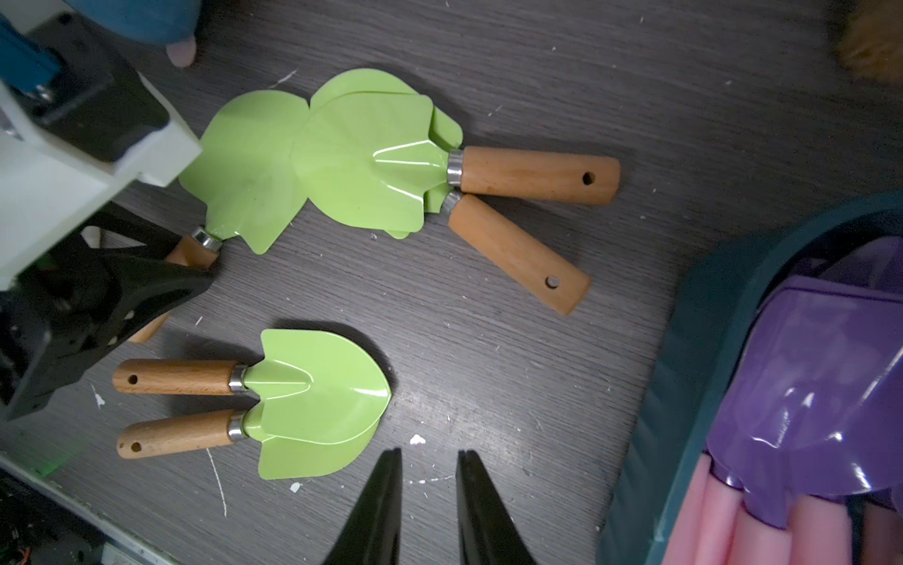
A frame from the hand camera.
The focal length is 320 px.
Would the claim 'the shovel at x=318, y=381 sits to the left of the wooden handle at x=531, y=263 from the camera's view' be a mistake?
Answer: No.
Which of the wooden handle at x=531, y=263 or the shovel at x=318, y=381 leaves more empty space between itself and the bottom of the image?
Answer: The wooden handle.
